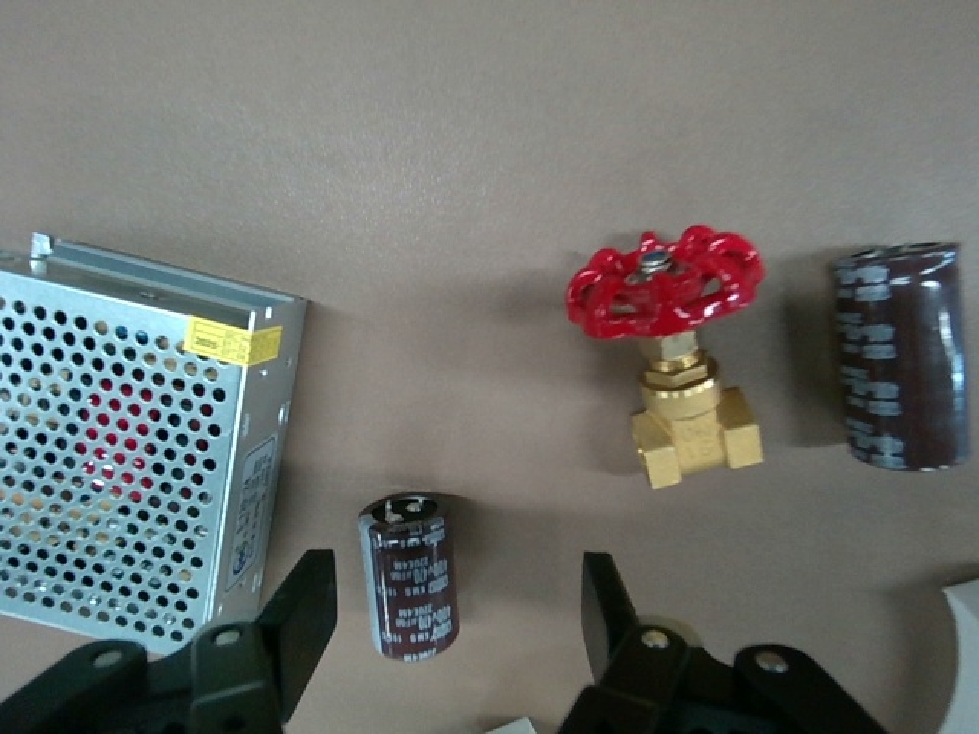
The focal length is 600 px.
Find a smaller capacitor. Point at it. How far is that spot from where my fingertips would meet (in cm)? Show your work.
Where the fingertips would meet: at (457, 597), depth ≈ 16.4 cm
Smaller capacitor: at (409, 575), depth ≈ 18.5 cm
Forward = object depth - fingertip depth = 18.5 - 16.4 = 2.1 cm
Right of the fingertips ≈ -1.6 cm
Down from the fingertips ≈ 0.1 cm
Total distance = sqrt(forward^2 + right^2 + down^2) = sqrt(2.1^2 + (-1.6)^2 + 0.1^2) = 2.6 cm
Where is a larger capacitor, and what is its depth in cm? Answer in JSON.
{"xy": [900, 354], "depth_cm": 16.4}
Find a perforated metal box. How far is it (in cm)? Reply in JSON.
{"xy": [130, 444], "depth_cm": 17.5}
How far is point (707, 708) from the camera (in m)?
0.10
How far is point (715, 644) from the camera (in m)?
0.21
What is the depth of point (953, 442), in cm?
16.6
